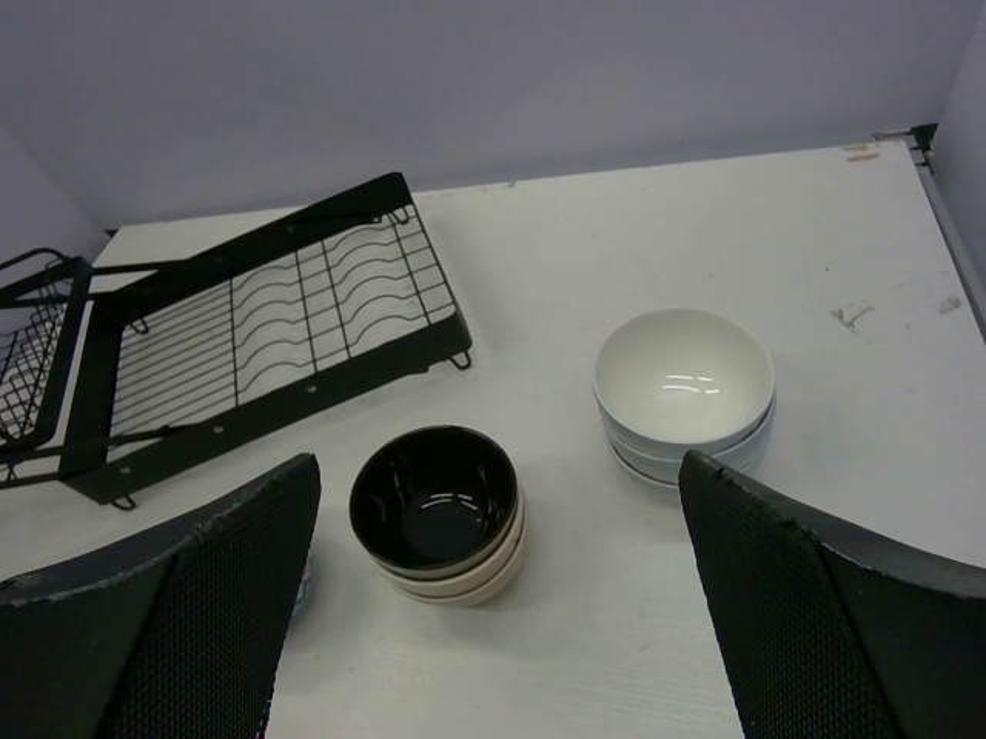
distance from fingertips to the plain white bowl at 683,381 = 30.8 cm
